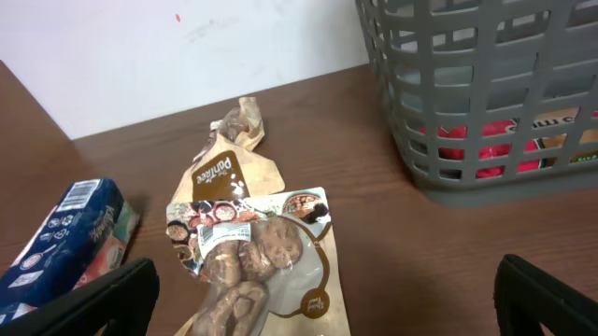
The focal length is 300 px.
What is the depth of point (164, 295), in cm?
29.6
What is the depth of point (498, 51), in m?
0.17
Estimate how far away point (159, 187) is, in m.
0.45
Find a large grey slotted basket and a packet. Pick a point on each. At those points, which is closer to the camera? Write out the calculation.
Large grey slotted basket: pixel (480, 62), depth ~ 17.3 cm
Packet: pixel (260, 251), depth ~ 25.8 cm
Comparison: 17.3 < 25.8
Answer: large grey slotted basket
